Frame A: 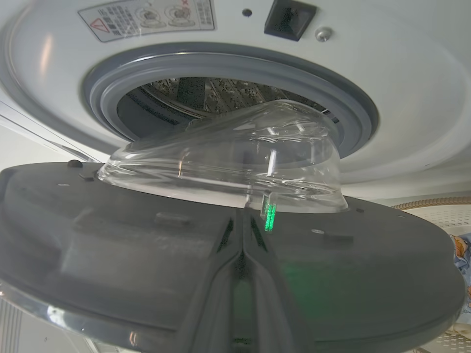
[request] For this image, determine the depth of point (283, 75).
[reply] 14.8 centimeters
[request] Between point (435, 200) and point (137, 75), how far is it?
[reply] 45.2 centimeters
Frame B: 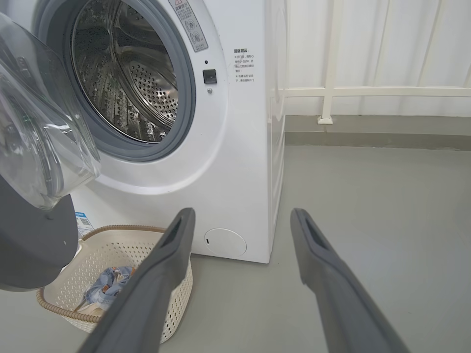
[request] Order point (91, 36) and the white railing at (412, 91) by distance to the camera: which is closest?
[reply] Point (91, 36)
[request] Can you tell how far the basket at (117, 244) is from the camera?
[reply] 60.3 centimeters
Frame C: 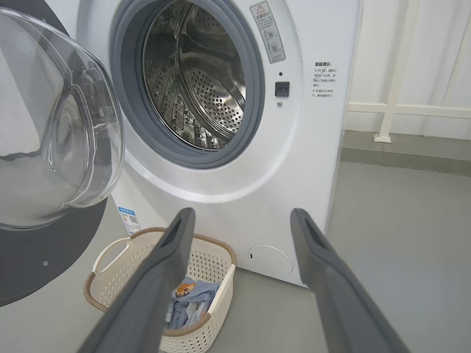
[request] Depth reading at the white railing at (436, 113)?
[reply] 94.7 centimeters
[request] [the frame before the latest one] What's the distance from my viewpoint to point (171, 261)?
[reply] 7.4 centimeters
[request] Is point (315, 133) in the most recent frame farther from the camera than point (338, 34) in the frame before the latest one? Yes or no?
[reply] No
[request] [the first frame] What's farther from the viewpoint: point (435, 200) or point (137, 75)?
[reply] Point (435, 200)
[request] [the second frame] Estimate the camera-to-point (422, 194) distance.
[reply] 78.0 centimeters
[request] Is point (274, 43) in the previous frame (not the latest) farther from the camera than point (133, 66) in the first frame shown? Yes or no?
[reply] Yes
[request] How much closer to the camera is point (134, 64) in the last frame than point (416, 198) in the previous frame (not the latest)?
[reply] 27.1 centimeters
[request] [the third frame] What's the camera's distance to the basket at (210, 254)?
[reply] 56.6 centimeters
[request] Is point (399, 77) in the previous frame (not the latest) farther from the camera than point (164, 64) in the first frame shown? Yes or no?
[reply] Yes
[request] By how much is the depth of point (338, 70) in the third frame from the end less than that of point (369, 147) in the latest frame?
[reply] 89.4 centimeters
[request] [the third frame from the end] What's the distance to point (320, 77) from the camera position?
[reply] 14.9 centimeters
